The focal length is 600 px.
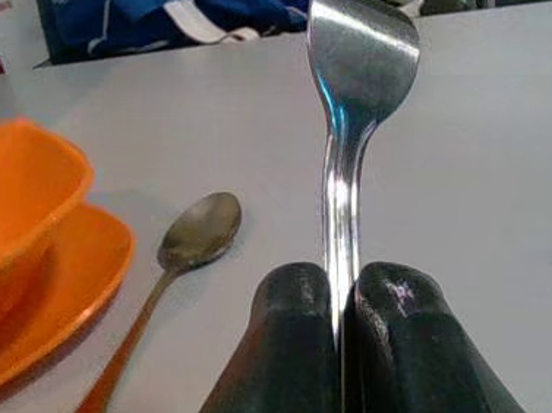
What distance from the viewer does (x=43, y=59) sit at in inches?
35.21

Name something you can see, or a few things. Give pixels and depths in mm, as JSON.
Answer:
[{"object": "spoon", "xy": [138, 328], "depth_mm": 263}, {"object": "fork", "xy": [357, 50], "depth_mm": 120}]

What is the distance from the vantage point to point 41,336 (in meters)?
0.26

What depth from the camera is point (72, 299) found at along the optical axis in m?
0.28

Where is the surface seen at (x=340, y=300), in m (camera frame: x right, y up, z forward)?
(0.011, -0.015, 0.096)

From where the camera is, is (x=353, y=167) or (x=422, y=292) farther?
(x=353, y=167)

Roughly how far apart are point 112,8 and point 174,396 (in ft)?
2.39

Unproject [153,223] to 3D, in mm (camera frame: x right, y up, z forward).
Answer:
(-73, -10, 355)

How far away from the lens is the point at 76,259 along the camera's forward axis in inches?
12.28

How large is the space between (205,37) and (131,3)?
111 millimetres

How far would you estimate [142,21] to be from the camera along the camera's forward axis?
0.84 metres

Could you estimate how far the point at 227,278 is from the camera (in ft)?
0.96

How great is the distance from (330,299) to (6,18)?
2.846 feet

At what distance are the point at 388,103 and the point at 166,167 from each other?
1.072 ft

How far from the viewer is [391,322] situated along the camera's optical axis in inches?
2.90

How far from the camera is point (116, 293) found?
295mm

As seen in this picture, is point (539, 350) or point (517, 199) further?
point (517, 199)

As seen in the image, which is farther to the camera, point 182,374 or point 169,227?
point 169,227
